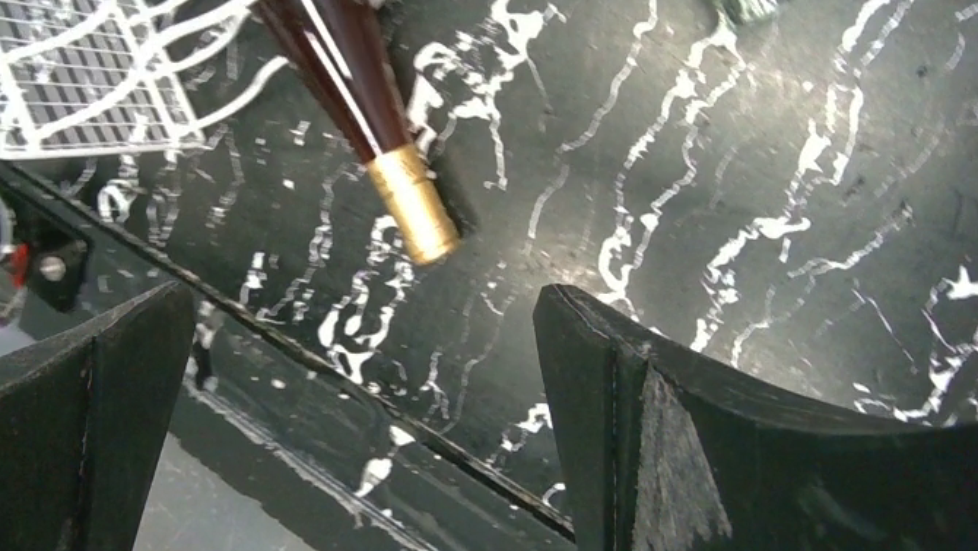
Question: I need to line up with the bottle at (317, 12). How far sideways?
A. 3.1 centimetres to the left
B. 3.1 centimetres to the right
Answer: A

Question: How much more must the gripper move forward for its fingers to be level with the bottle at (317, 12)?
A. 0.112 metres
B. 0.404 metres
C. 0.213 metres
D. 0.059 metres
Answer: C

